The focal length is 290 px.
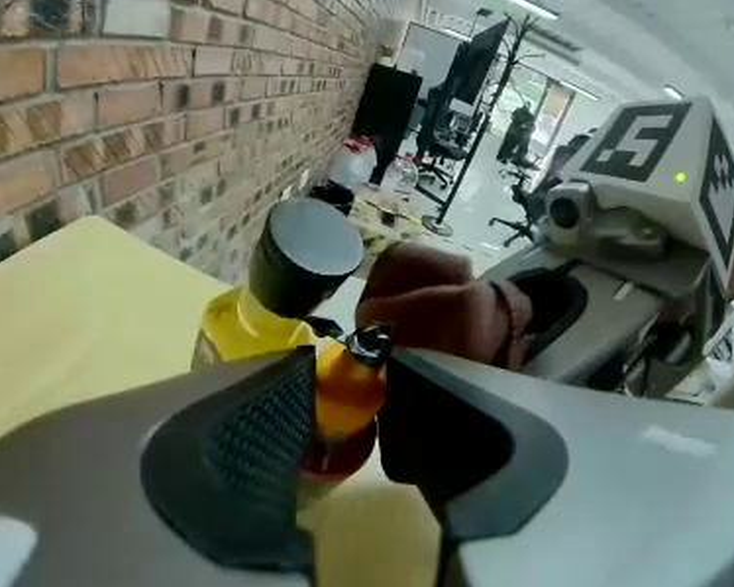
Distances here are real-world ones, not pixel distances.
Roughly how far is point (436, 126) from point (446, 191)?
2.590 feet

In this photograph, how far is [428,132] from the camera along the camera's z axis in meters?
2.608

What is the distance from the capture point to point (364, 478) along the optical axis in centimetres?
23.0

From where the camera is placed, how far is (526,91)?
3.434 m

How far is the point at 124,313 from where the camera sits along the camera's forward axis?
24.9 centimetres

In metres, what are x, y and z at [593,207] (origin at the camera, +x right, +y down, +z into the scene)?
(0.120, -0.038, 0.131)

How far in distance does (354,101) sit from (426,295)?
2120mm

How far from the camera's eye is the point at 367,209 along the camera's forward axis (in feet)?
5.203

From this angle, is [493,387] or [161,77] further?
[161,77]

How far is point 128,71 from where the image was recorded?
0.805 ft

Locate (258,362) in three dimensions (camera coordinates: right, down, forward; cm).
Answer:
(-3.5, 2.3, 9.5)

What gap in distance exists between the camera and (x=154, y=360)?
235mm

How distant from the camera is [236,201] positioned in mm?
775

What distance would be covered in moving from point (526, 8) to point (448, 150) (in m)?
2.587

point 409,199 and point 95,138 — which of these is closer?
point 95,138

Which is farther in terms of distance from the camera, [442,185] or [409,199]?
[442,185]

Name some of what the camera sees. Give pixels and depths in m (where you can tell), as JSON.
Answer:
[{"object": "yellow bottle", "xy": [232, 328]}, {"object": "black cap", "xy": [307, 254], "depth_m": 0.093}]

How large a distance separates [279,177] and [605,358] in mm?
1123
